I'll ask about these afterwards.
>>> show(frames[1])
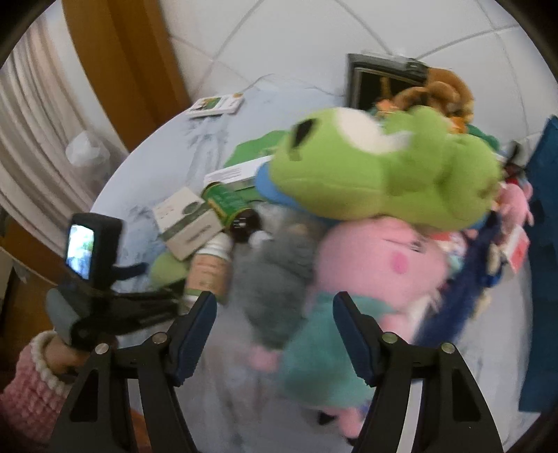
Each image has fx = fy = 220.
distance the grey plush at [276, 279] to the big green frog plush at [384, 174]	12.4 centimetres.
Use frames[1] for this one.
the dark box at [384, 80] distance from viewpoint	29.1 centimetres.
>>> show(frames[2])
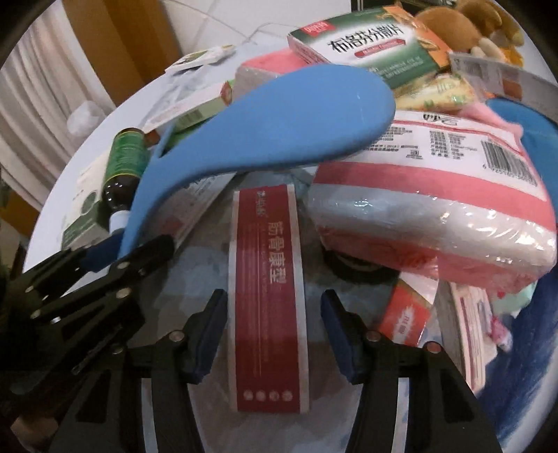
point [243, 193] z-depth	14.6 centimetres.
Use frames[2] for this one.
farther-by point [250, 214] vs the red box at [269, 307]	2.7 centimetres.
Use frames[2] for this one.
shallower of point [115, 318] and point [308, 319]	Point [115, 318].
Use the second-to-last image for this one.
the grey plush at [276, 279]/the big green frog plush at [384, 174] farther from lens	The grey plush.
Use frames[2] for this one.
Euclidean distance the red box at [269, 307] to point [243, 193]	7.8 centimetres.
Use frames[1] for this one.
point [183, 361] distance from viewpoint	6.5 centimetres.
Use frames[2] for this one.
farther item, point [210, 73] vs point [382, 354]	Point [210, 73].
